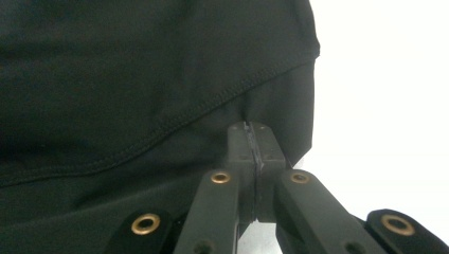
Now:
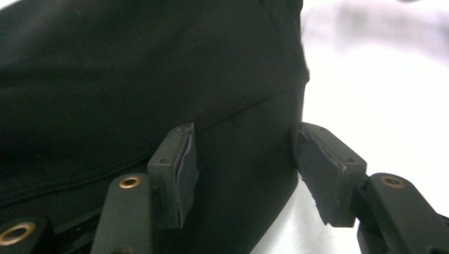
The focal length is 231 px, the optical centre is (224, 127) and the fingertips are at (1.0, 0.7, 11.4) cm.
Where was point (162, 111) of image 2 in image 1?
[170, 91]
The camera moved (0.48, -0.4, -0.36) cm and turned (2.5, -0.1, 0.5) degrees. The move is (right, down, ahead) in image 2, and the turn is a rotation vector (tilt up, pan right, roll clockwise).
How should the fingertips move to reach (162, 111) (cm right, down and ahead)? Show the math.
Match in image 1: (170, 91)
Lens distortion: small
Corrected for the turn = (170, 91) rotated by (-2.5, 0.1, -0.5) degrees = (170, 102)
Disparity in y = 102 − 111 = -9 px, too small to triangulate
Estimated depth ≈ 11.0 cm
Right of the camera = (x − centre x) × depth / focal length = (162 − 224) × 11.0 / 231 = -3.0 cm
Down from the camera = (y − centre y) × depth / focal length = (111 − 127) × 11.0 / 231 = -0.8 cm
Offset = (right, down, depth) − fingertips = (-3.0, -0.8, 11.0) − (1.0, 0.7, 11.4) = (-4.0, -1.5, -0.4) cm
Is that point where the fingertips would close? maybe
